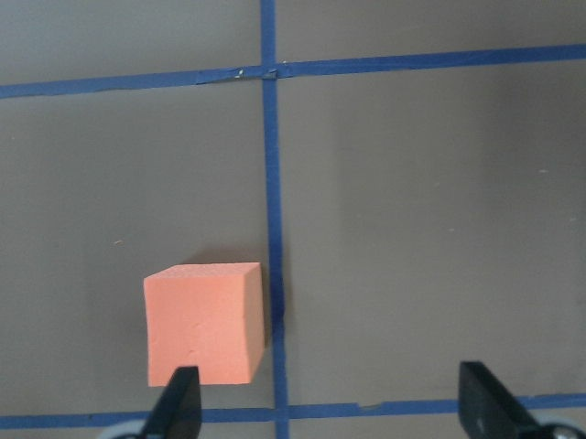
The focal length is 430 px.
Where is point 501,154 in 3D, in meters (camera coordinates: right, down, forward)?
(0.140, -0.045, 0.286)

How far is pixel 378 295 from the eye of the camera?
29.4cm

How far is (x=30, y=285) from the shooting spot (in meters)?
0.302

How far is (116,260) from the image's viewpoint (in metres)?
0.299

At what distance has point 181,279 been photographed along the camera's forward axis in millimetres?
237

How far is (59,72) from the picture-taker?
11.54 inches

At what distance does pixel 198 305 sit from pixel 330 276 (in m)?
0.098

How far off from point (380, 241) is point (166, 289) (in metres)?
0.144

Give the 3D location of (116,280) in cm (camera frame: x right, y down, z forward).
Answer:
(-12.5, 4.2, 29.9)

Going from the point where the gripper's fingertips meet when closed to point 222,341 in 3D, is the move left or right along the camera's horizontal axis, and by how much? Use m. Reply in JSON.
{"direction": "left", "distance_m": 0.052}

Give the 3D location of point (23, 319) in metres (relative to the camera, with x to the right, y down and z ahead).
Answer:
(-0.194, 0.071, 0.303)

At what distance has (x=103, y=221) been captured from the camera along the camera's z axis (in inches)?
11.71

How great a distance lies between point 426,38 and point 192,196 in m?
0.190

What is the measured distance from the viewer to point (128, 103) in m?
0.293

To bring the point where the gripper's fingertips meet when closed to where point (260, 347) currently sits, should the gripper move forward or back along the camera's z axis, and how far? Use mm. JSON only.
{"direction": "forward", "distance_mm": 118}

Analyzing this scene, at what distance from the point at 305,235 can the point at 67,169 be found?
172mm

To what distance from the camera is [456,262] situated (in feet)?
0.954

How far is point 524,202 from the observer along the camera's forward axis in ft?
0.943

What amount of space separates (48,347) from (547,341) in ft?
1.149

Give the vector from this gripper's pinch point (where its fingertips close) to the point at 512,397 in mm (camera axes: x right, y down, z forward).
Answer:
(49, -8, -41)

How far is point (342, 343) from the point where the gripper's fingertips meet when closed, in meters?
0.140

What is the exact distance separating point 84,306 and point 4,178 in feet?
0.350
